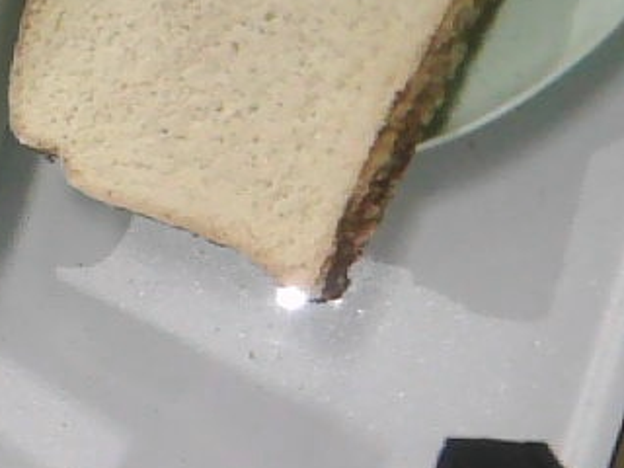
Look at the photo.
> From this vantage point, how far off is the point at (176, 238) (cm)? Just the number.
29.7
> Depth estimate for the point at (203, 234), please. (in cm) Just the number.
23.8
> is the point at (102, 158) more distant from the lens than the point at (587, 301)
yes
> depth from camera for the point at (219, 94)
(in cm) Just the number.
25.0
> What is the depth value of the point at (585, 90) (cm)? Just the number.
23.5
